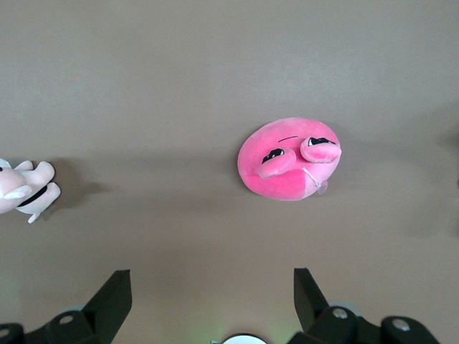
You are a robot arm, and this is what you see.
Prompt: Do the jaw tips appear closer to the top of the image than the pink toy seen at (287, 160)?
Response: No.

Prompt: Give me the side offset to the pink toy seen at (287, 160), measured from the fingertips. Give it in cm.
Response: Should be 9.6 centimetres right.

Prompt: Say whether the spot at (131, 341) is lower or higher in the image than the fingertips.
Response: In the image, the spot at (131, 341) appears lower than the fingertips.

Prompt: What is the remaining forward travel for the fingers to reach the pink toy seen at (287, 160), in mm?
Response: 250 millimetres along the approach axis.

